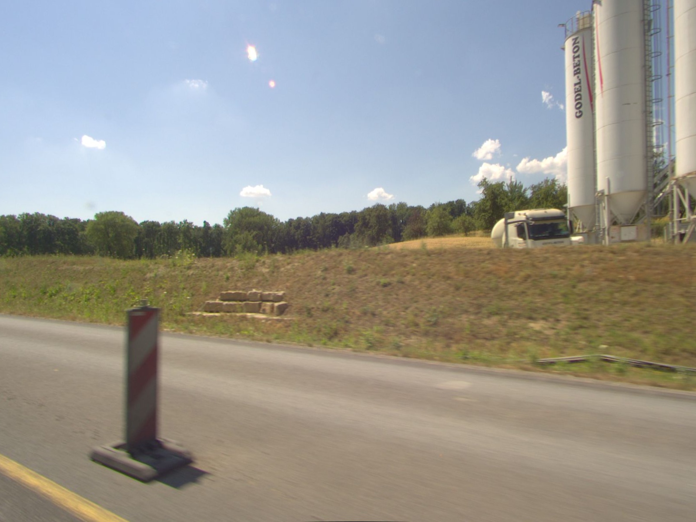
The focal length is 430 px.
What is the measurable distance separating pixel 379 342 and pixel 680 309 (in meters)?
6.55

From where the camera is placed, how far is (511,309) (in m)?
10.7

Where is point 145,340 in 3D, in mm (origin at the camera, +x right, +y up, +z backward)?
(-1669, -630, -3526)

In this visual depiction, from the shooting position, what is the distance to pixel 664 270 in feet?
33.7

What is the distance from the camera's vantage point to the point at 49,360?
24.4 ft

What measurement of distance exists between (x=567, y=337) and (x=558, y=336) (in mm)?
199

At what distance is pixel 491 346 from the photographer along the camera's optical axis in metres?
9.72

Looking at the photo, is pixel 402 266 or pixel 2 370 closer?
pixel 2 370

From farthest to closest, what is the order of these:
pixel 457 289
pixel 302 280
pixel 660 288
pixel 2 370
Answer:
1. pixel 302 280
2. pixel 457 289
3. pixel 660 288
4. pixel 2 370

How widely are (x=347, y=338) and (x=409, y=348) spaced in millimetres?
1923

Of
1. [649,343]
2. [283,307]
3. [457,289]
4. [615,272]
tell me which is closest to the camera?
[649,343]

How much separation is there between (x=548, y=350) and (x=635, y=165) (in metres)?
21.2

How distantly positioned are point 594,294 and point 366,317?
587 centimetres

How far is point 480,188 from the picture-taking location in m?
77.1

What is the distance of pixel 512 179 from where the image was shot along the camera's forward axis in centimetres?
7055

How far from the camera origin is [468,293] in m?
11.9

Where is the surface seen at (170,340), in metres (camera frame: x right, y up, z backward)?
(-4.02, -1.74, -9.71)

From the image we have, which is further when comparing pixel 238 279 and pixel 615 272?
pixel 238 279

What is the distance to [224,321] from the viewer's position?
1450 cm

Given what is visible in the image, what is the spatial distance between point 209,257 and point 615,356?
61.4ft

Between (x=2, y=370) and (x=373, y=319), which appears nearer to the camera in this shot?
(x=2, y=370)

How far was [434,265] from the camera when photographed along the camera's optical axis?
13.7 meters

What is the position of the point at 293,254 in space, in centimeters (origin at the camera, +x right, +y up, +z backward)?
(-229, 27, -1809)
